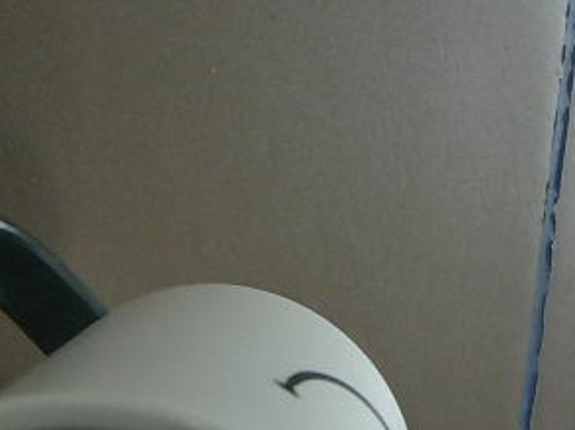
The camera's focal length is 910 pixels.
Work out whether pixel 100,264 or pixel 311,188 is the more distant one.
Probably pixel 311,188.
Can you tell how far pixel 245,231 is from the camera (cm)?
Approximately 28.4 cm.
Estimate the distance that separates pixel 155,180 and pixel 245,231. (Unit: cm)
3.6 cm or so.
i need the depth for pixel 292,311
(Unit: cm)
Roughly 17.3 cm from the viewpoint.
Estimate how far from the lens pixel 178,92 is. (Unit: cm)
I'd estimate 26.4 cm.
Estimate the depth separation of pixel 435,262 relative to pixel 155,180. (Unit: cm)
Pixel 435,262 sits 8.1 cm further back.
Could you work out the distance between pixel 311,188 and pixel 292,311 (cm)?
13.1 cm
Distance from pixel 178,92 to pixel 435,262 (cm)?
I get 12.9 cm.
